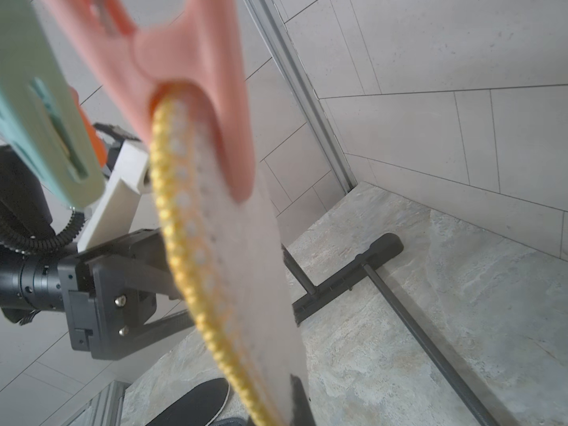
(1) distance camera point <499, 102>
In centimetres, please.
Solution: Close to 26.3 cm.
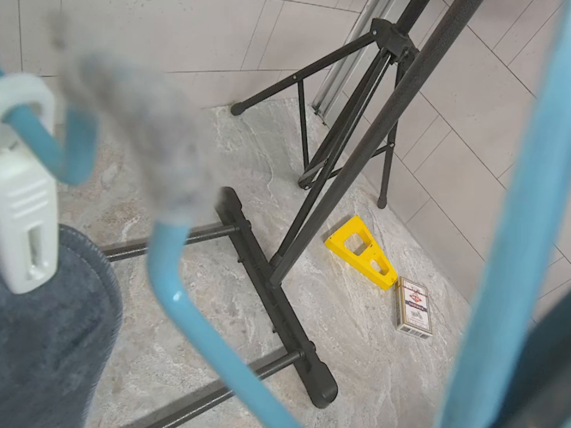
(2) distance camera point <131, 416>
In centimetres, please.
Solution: Close to 39.6 cm.
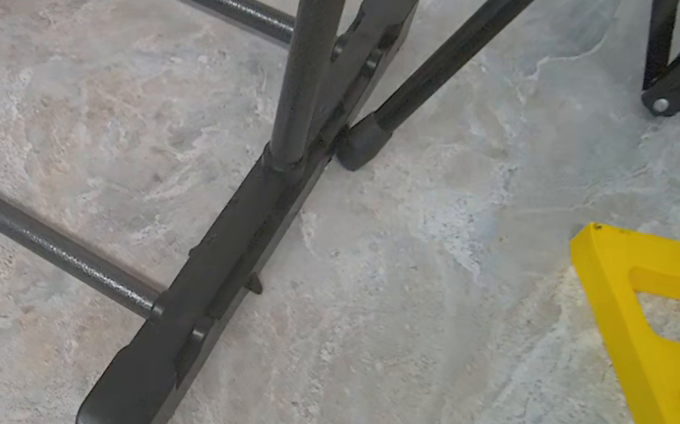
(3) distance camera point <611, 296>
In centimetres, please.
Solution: Close to 31.6 cm.
